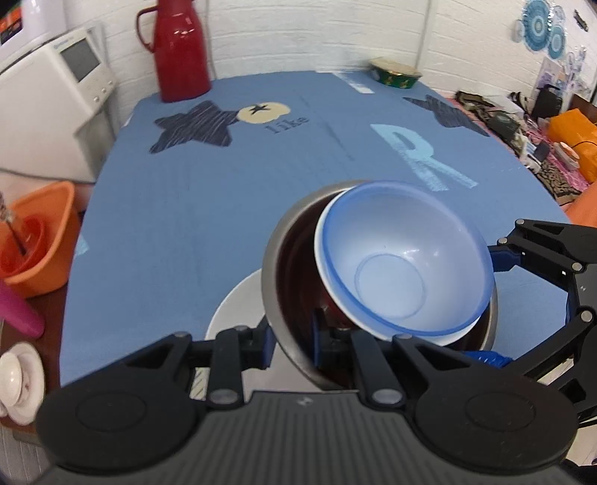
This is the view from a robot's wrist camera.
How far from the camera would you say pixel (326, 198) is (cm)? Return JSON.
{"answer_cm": 16.8}
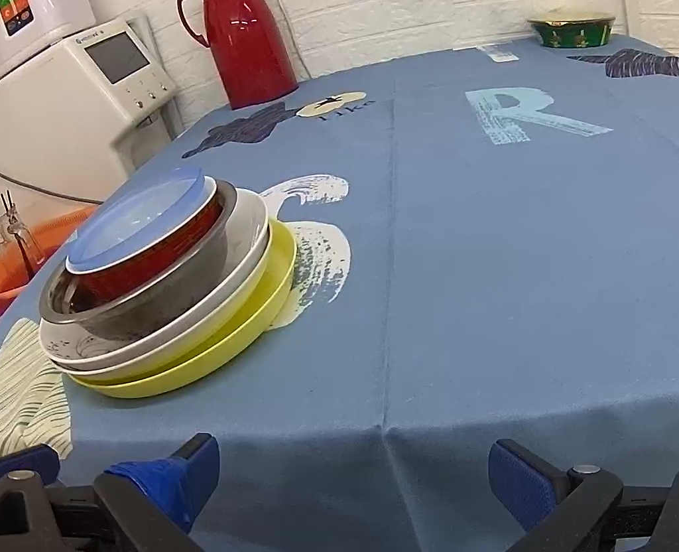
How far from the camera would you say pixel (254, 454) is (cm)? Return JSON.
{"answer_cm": 22.0}
